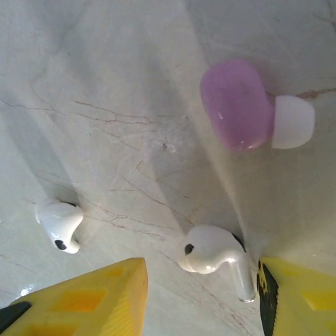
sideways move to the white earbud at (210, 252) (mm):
right by 3
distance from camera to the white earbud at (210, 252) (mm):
88
